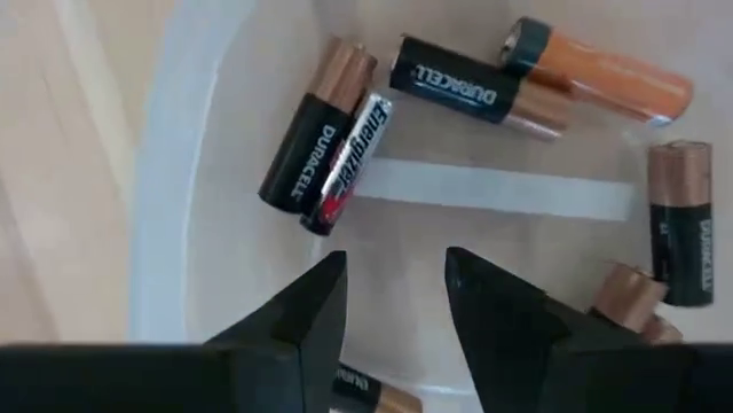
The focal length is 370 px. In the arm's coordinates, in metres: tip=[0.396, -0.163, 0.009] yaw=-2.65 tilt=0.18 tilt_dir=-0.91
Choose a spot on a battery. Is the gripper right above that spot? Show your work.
Battery: at (357, 148)
Where the gripper would land: (398, 256)
Gap right in the image ~ -0.013 m
Gap up in the image ~ 0.035 m
Image right, in the arm's axes = (cos(yaw), sin(yaw)) = (cos(-2.65), sin(-2.65)) = (-0.882, -0.472)
Image up, in the arm's axes = (-sin(yaw), cos(yaw)) = (0.472, -0.882)
Move = gap right * image right + gap up * image up = -0.013 * (-0.882, -0.472) + 0.035 * (0.472, -0.882) = (0.028, -0.025) m
New position = tip + move = (0.396, -0.163) + (0.028, -0.025) = (0.424, -0.188) m
Distance to move = sqrt(0.028**2 + (-0.025)**2) = 0.038 m
Lined up (within 0.02 m)? 0.038 >= 0.02, so no
